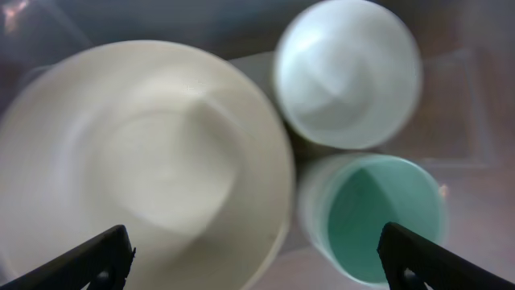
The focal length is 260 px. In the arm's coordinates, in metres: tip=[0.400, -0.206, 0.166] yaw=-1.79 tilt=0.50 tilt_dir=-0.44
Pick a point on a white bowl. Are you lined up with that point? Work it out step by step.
White bowl: at (143, 143)
Spot straight below the gripper: (238, 186)
Gap right in the picture ≈ -0.083 m
Gap up in the picture ≈ 0.037 m
Picture right, in the arm's axes = (cos(yaw), sin(yaw)) = (cos(-1.79), sin(-1.79)) = (-0.217, -0.976)
Picture up, in the arm's axes = (-sin(yaw), cos(yaw)) = (0.976, -0.217)
Move = gap right × picture right + gap up × picture up = -0.083 × (-0.217, -0.976) + 0.037 × (0.976, -0.217) = (0.054, 0.073) m
Goal = tip + move = (0.400, -0.206) + (0.054, 0.073) = (0.454, -0.133) m
Length of the move = √(0.054² + 0.073²) = 0.091 m
Lined up (within 0.02 m)? 0.091 ≥ 0.02, so no
